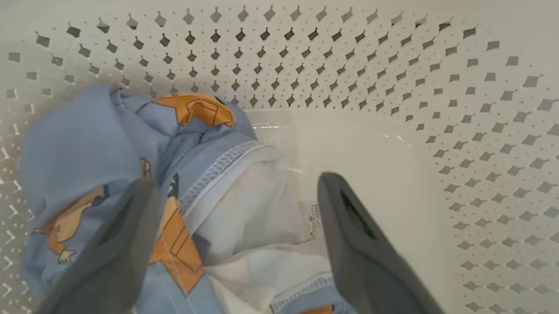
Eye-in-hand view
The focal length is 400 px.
how far is the spot at pixel [483, 54] from the spot at pixel [265, 120] in real life
Measure in metres. Just the number. -> 0.13
The spot at pixel [197, 261] or the spot at pixel [265, 120]: which one is farther away from the camera? -> spot at pixel [265, 120]
Find the distance between the spot at pixel [483, 54] and the camera. Measure in metres. Just the number. -> 0.19
Tell me how far into the scene the spot at pixel [39, 8] sits, measured from the camera. Measure in metres. Just the number. -> 0.15
